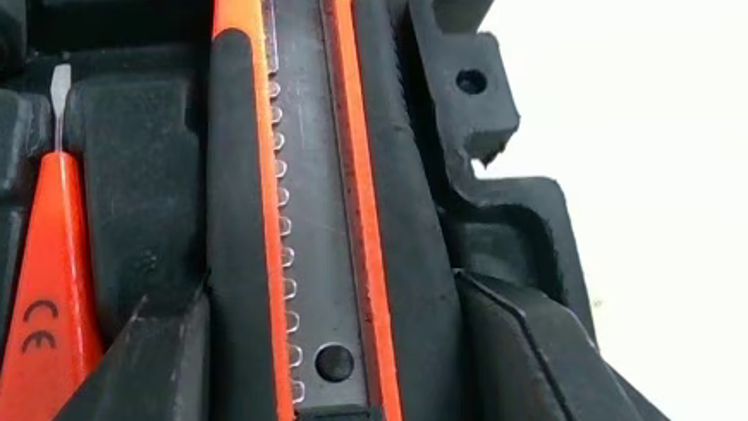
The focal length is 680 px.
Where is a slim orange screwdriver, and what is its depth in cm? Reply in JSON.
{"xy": [55, 346], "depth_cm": 9.2}
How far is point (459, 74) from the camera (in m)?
0.11
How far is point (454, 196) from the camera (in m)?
0.10
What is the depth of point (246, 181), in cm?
9.4
